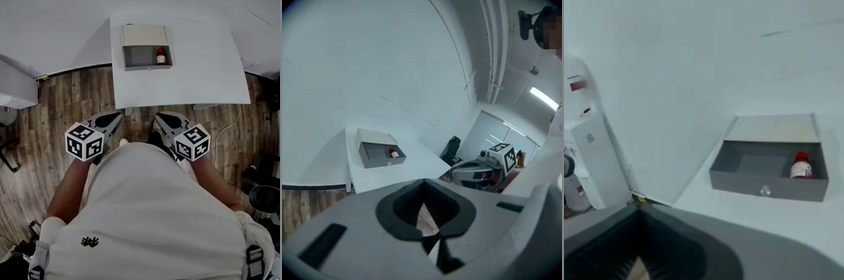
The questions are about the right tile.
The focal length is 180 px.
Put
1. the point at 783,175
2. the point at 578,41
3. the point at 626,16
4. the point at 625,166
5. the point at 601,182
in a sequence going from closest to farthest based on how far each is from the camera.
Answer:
the point at 783,175 → the point at 626,16 → the point at 578,41 → the point at 601,182 → the point at 625,166

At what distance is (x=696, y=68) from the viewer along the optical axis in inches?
24.81

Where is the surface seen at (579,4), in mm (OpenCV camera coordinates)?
(-602, -731, 612)

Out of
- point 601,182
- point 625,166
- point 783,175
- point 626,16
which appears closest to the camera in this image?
point 783,175

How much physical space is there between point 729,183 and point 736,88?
15.30 inches

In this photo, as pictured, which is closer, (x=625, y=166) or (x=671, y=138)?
(x=671, y=138)

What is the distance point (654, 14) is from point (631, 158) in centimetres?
82.2

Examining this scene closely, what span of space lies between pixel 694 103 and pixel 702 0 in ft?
1.24

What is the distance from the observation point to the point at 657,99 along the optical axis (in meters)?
0.76

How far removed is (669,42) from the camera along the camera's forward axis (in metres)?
0.61

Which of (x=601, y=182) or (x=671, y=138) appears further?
(x=601, y=182)

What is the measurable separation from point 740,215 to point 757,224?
33 mm

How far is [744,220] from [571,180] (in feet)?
4.07

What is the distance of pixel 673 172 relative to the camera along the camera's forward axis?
3.099 feet

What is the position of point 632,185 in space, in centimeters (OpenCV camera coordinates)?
(-48.4, 33.6, 117.3)

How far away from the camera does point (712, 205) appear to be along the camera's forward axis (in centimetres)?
32.6

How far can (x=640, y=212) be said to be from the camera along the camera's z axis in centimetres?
9.8

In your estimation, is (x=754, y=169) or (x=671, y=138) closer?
(x=754, y=169)

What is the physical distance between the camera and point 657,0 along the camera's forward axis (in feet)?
1.74

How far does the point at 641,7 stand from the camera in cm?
55.7

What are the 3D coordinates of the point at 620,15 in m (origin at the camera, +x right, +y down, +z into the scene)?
(-0.325, -0.544, 0.597)

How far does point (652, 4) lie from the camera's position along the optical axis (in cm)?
54.1

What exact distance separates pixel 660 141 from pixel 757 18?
66.1cm
